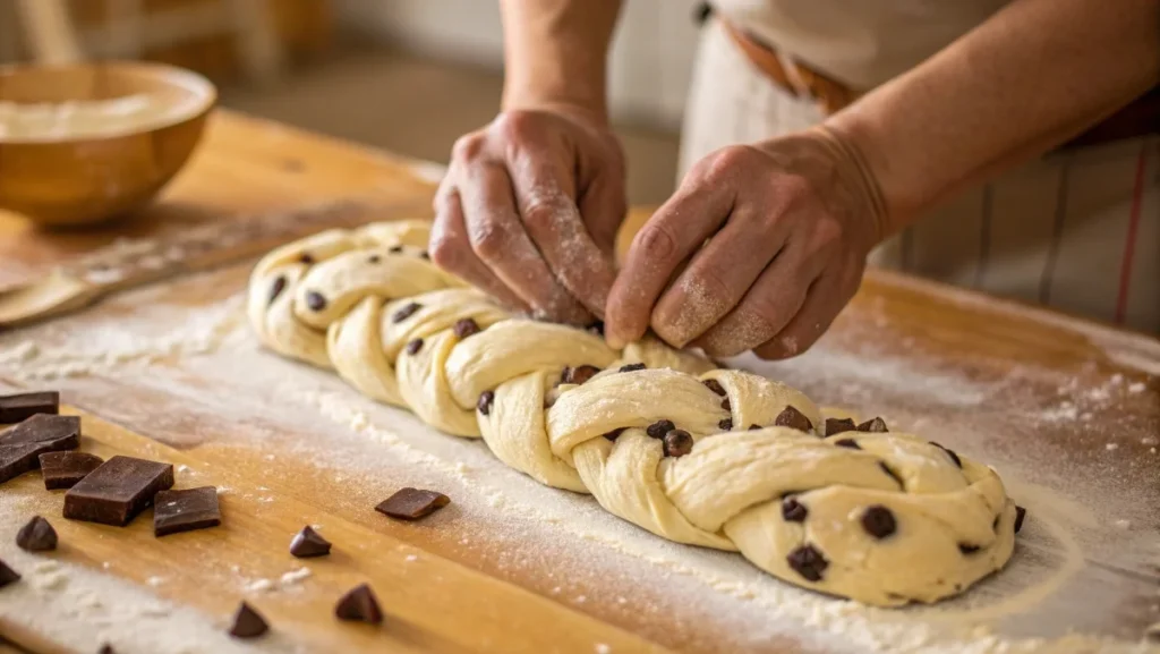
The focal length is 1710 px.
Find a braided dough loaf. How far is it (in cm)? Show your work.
Location: (637, 424)
Edge pixels: (254, 273), (1003, 563)
Span in pixels = √((1003 − 254)² + (563 − 273)²) = 803 px
Real span ≈ 32.8 cm
Depth = focal length × real span ÷ span in pixels = 1710 × 32.8 ÷ 803 = 69.8 cm
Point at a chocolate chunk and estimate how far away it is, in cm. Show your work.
Location: (117, 491)
Edge pixels: (64, 511), (172, 468)
Span in pixels = √((172 − 64)² + (511 − 468)²) = 116 px
Real span ≈ 4.7 cm
Depth = focal length × real span ÷ span in pixels = 1710 × 4.7 ÷ 116 = 69.3 cm
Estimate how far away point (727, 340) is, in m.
0.74
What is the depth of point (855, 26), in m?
0.83
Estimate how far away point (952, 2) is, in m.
0.82
